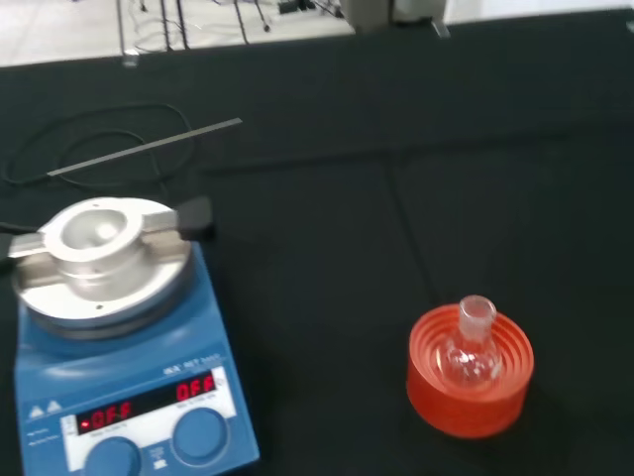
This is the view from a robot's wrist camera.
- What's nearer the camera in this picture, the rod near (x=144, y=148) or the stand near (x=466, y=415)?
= stand
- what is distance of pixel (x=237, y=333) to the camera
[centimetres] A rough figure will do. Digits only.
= 55
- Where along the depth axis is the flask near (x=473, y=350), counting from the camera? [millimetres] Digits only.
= 456
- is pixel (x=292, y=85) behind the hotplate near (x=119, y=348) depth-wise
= yes
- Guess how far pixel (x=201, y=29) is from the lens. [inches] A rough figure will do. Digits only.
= 108
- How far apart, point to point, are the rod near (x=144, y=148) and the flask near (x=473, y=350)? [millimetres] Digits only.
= 503
